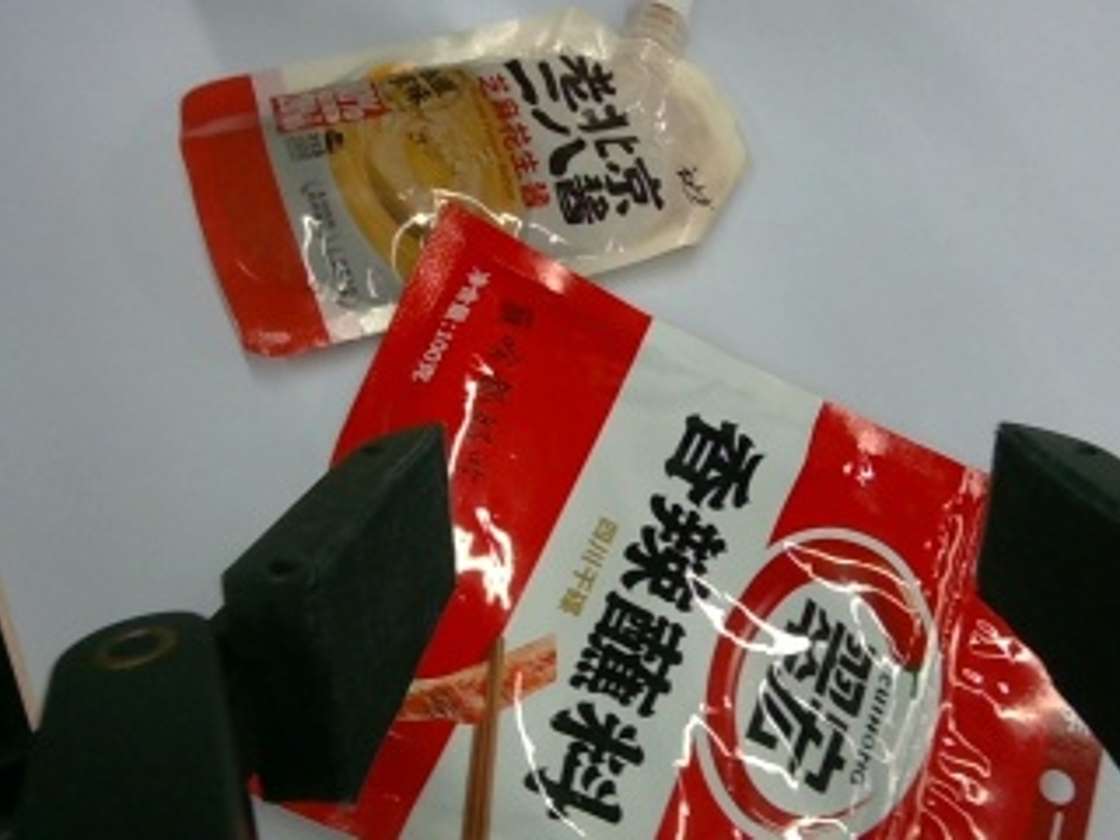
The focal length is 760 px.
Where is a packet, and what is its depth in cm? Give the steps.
Position in the image: (547, 120)
Endpoints: (203, 227), (726, 111)
Apparent span = √((726 − 203)² + (227 − 111)²) = 536 px
Physical span ≈ 16.1 cm
Distance = focal length × physical span / apparent span = 760 × 16.1 / 536 = 22.8 cm
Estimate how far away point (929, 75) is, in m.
0.283
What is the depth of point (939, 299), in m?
0.254
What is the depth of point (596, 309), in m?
0.220
